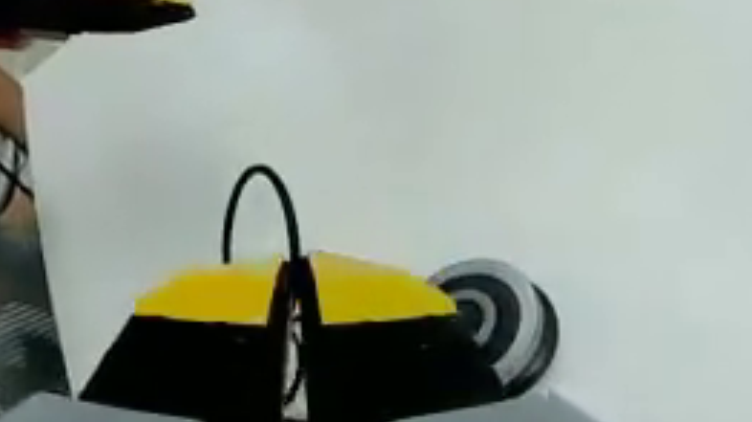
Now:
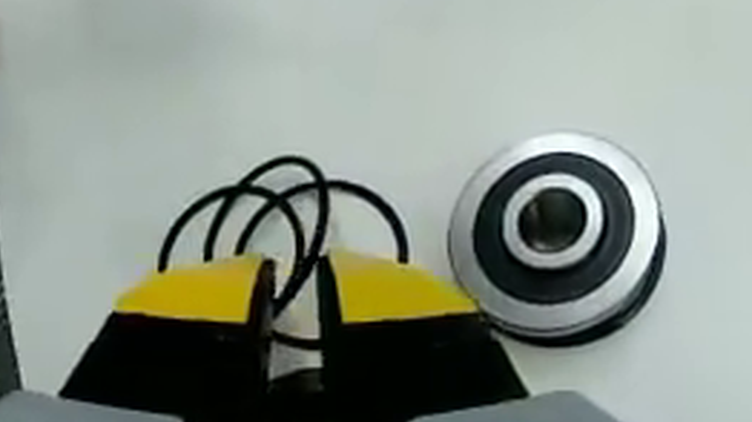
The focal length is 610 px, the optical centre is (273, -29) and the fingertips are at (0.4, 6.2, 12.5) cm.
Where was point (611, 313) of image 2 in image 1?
[512, 378]
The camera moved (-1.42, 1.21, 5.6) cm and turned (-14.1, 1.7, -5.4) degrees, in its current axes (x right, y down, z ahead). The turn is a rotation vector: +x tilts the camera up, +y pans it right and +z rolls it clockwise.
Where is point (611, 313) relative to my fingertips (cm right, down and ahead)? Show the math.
In image 1: (512, 378)
Lens distortion: too large to triangulate
Estimated depth: about 8.5 cm
Right of the camera: about 6.1 cm
Down from the camera: about 6.2 cm
Offset = (right, down, depth) - fingertips = (6.1, 6.2, 8.5) - (0.4, 6.2, 12.5) = (5.7, 0.0, -4.0) cm
If I closed now, would that point be between the fingertips? no
